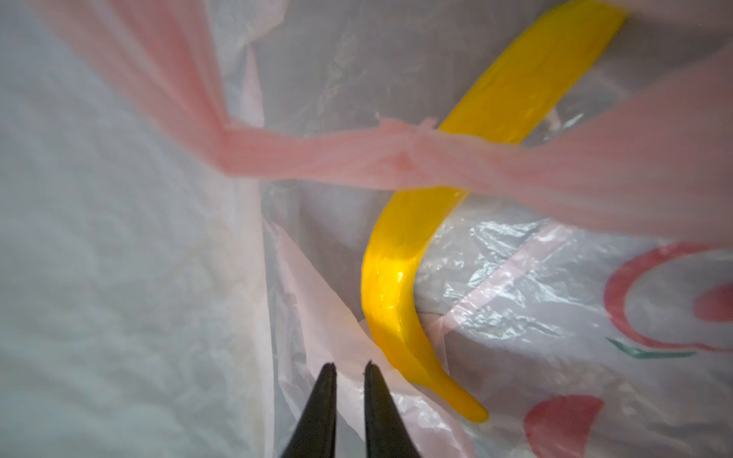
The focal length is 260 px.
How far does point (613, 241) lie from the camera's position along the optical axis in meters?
0.103

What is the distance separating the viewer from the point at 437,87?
11.6 cm

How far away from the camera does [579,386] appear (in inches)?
5.07

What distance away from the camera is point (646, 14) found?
78 millimetres

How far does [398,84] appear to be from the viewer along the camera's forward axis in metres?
0.124

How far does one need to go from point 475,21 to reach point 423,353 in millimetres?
163

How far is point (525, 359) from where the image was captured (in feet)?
0.457

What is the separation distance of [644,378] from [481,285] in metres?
0.072

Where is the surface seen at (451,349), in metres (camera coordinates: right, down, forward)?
(0.063, 0.072, 0.163)

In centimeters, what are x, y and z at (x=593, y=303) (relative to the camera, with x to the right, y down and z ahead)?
(10.7, 3.1, 11.3)

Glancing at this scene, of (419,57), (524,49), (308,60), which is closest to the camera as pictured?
(524,49)

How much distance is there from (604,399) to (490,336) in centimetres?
5.3

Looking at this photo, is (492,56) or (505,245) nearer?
(492,56)

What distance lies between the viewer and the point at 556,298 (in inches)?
4.73

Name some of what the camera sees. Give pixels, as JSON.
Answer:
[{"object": "handle strap", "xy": [357, 158]}]

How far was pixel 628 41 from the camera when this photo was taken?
0.270ft

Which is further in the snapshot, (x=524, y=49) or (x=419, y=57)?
(x=419, y=57)

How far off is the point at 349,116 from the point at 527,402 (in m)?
0.184
